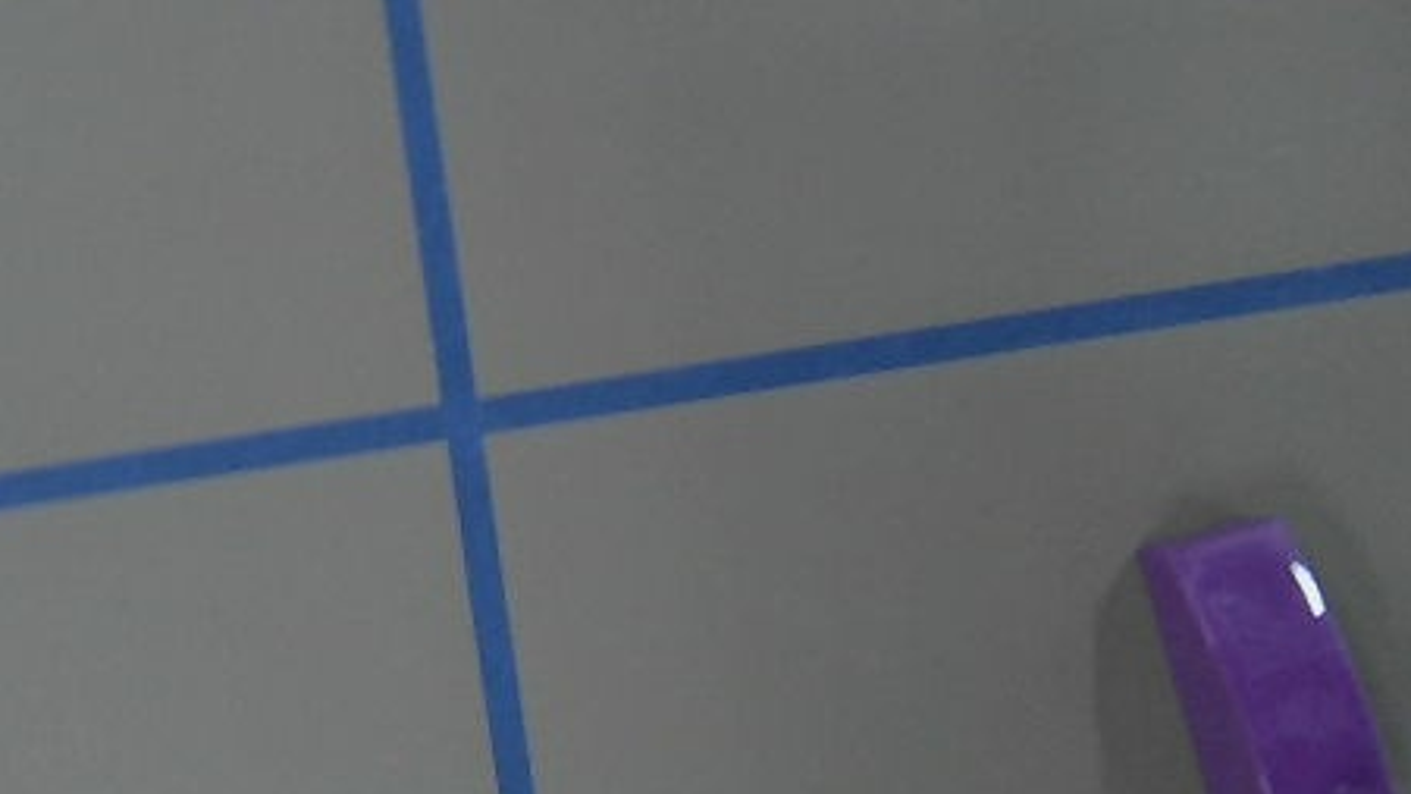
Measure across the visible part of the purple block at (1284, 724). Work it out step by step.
Real size: about 4.2 cm
Endpoints: (1199, 753), (1362, 699)
Size in pixels = sqrt((1362 - 1199)^2 + (753 - 699)^2) = 172 px
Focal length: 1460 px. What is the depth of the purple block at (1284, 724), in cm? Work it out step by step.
Depth = focal length * real size / size in pixels = 1460 * 4.2 / 172 = 35.7 cm
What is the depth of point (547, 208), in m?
0.40
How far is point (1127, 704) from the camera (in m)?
0.40
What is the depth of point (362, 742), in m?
0.40
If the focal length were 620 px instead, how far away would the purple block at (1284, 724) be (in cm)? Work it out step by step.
Depth = focal length * real size / size in pixels = 620 * 4.2 / 172 = 15.1 cm
